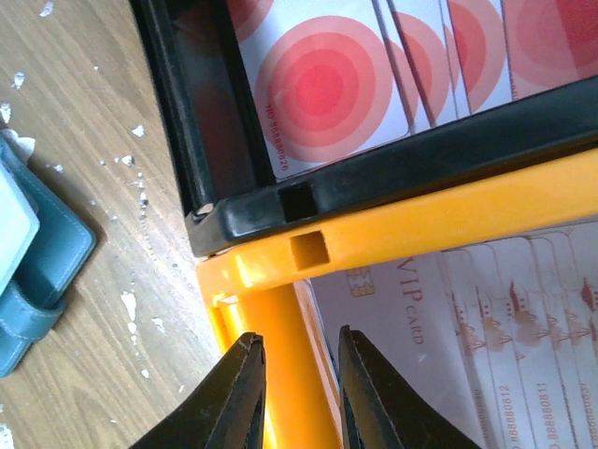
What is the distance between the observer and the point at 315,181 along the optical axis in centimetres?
7.5

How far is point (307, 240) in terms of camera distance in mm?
76

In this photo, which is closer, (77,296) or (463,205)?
(463,205)

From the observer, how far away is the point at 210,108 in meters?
0.125

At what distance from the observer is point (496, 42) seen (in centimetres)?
12.5

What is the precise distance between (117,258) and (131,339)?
1.59 inches

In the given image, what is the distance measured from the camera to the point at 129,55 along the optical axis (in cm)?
17.2

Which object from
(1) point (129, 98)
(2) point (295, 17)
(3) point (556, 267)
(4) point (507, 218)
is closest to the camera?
(4) point (507, 218)

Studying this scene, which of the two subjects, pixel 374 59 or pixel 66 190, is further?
pixel 66 190

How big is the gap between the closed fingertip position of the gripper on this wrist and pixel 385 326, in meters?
0.049

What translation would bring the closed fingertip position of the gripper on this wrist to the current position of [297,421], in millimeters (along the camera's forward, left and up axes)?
(11, 1, -25)

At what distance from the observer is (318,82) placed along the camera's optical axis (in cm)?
13.8

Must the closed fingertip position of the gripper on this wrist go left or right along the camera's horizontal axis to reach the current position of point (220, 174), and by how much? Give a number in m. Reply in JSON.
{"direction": "left", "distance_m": 0.026}

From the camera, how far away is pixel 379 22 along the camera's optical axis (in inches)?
5.17

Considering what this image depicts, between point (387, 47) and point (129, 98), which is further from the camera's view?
point (129, 98)

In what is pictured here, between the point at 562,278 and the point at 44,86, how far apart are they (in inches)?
9.69

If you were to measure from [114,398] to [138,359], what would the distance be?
0.089 ft

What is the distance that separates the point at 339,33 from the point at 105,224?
14.0 centimetres

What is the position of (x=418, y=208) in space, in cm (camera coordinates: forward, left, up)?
(6.9, -2.2, 0.3)

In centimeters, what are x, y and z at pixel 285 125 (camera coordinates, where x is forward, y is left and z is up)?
(14.3, 0.6, 3.9)

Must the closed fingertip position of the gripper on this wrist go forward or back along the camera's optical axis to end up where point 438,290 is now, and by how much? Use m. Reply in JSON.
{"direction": "forward", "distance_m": 0.035}

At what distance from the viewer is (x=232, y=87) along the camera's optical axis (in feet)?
0.466

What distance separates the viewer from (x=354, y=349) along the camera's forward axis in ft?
0.268

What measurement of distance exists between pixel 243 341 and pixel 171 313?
101 millimetres

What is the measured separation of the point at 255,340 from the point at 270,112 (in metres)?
0.091

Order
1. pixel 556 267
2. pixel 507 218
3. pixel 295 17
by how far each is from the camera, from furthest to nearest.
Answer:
1. pixel 295 17
2. pixel 556 267
3. pixel 507 218

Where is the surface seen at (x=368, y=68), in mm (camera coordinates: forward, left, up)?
(133, -25, 58)
